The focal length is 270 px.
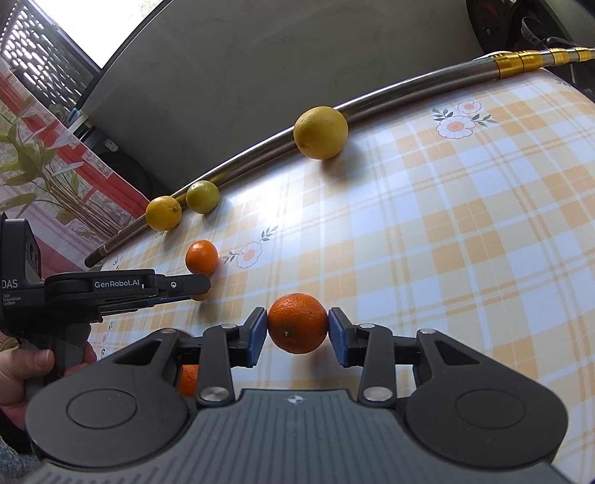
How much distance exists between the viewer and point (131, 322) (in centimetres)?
33.7

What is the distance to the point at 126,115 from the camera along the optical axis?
4.122 feet

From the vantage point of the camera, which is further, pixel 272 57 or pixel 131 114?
pixel 131 114

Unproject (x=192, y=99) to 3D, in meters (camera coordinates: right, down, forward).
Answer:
(-0.534, -0.756, 1.221)

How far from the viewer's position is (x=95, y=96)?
1.122m

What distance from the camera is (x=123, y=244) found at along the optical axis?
53.2 cm

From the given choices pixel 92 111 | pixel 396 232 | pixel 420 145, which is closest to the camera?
pixel 396 232

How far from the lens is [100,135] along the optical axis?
1.285m

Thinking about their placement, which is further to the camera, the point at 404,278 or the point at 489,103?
the point at 489,103

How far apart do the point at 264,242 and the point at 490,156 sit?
22.3cm

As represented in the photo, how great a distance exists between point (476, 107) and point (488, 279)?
0.187 m

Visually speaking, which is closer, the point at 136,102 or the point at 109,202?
the point at 109,202

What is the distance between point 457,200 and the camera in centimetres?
17.8

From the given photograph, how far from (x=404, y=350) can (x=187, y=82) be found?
4.849 ft

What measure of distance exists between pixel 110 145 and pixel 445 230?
1809mm

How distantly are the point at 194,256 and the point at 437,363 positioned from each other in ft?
0.829

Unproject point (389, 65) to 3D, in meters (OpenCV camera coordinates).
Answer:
(0.434, -0.828, 1.030)

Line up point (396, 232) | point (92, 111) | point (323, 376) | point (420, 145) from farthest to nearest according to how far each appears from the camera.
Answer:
point (92, 111) > point (420, 145) > point (396, 232) > point (323, 376)

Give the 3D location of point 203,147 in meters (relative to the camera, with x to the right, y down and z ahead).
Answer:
(-0.531, -0.562, 1.470)

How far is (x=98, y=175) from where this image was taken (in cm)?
82.9

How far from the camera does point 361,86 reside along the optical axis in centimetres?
114.2

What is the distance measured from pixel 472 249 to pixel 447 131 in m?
0.130

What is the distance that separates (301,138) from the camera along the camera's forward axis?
10.37 inches
